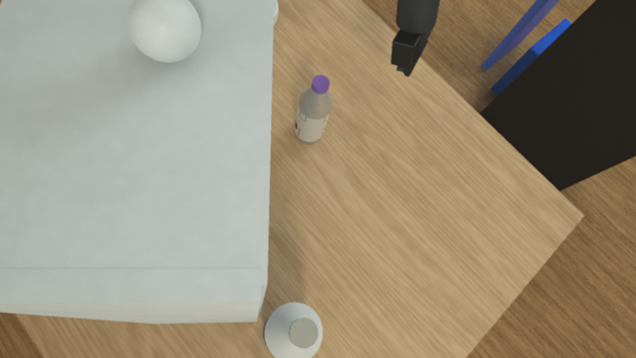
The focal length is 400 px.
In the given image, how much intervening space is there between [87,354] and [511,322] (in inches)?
51.28

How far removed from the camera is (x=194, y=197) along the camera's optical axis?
0.228m

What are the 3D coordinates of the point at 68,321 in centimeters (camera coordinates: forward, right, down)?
(65.0, -40.9, 23.3)

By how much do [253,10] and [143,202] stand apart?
0.154m

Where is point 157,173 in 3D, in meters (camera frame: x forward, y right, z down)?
(0.229, -0.093, -0.003)

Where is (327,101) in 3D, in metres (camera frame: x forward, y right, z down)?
(0.704, 0.017, -0.137)

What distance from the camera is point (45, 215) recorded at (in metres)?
0.212

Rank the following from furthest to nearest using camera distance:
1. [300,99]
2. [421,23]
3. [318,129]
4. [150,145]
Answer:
[318,129] → [300,99] → [421,23] → [150,145]

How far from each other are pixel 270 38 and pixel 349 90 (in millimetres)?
634

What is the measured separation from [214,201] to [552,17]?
2.266 metres

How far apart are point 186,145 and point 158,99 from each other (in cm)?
3.7

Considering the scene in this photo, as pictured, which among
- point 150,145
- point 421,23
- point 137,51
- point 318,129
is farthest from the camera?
point 318,129

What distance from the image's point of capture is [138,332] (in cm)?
66.0

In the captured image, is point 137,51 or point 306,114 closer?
point 137,51

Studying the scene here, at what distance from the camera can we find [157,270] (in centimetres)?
21.0

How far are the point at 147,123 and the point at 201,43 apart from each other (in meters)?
0.068

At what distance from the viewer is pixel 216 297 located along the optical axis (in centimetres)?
21.0

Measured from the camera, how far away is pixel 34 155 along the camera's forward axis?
0.223 metres

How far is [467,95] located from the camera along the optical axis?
1709mm

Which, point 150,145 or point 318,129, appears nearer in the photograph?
point 150,145

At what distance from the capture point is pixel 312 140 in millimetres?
813

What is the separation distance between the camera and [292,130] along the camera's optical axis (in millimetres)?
835

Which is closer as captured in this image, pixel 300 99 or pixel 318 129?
pixel 300 99
